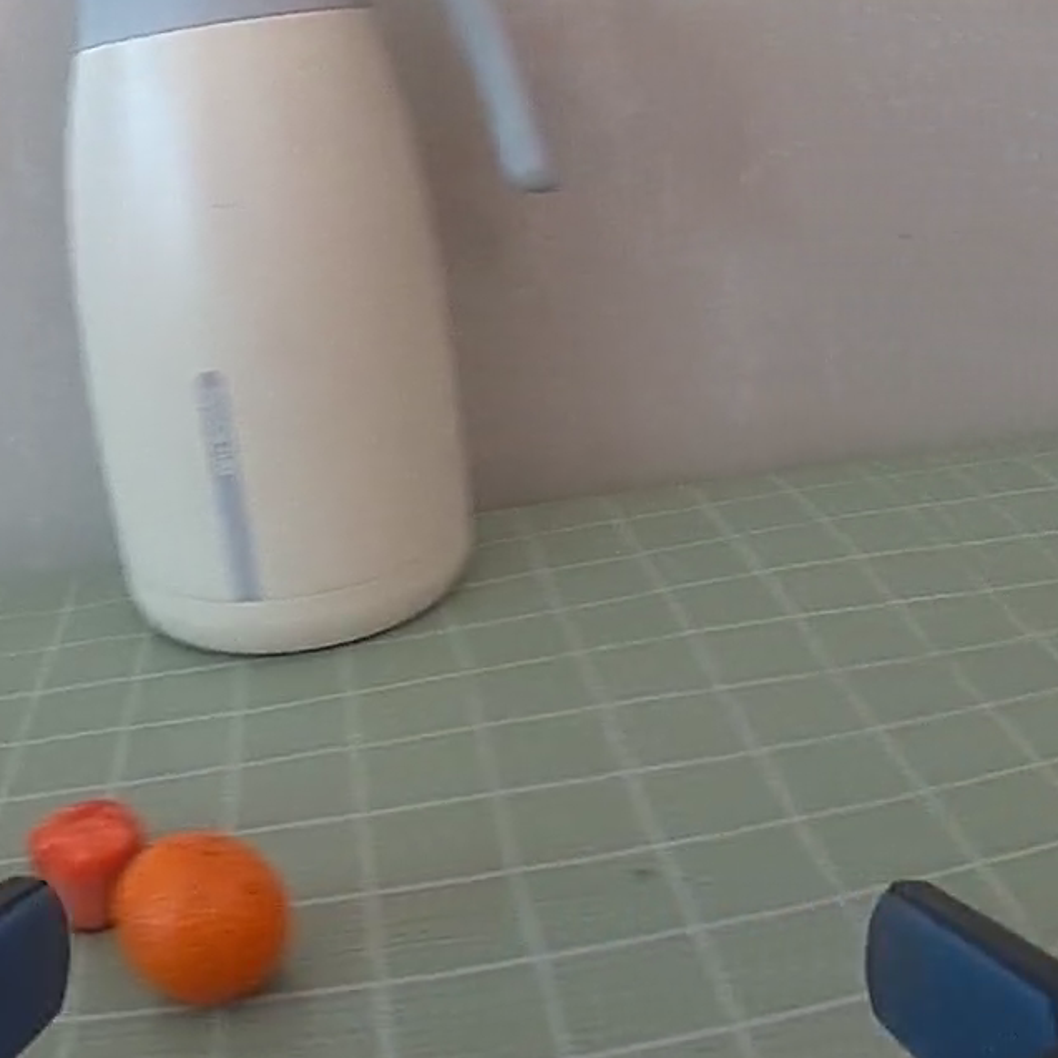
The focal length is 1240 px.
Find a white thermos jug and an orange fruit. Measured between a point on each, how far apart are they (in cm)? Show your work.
White thermos jug: pixel (264, 329), depth ≈ 37.6 cm
Orange fruit: pixel (200, 907), depth ≈ 25.5 cm
Gap in the image plane ≈ 15.0 cm
Depth gap = 37.6 - 25.5 = 12.1 cm
Total distance = √(gap in the image plane² + depth gap²) = √(15.0² + 12.1²) = 19.3 cm
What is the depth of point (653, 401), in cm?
53.7
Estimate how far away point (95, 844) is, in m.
0.29
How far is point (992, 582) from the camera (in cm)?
41.7
